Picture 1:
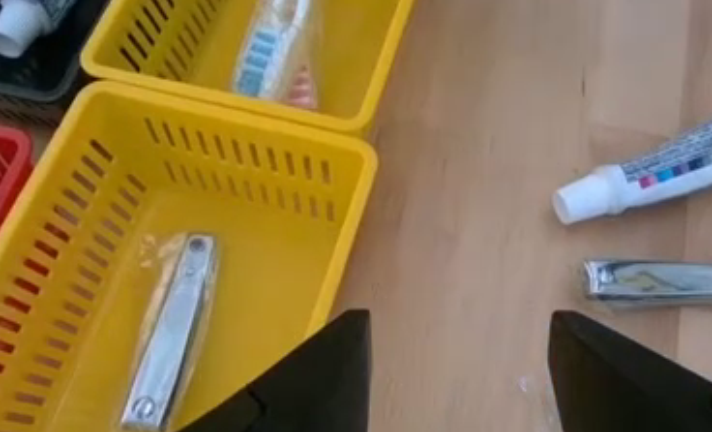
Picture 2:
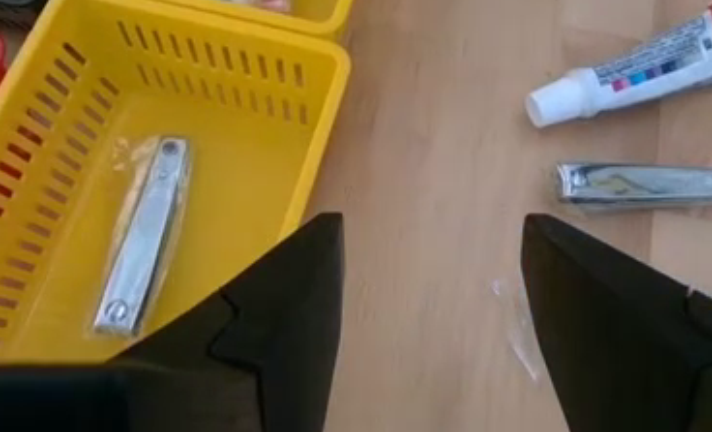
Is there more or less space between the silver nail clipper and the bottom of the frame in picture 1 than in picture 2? Less
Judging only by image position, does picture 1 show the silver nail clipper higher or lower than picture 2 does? Lower
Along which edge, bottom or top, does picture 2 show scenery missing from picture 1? Bottom
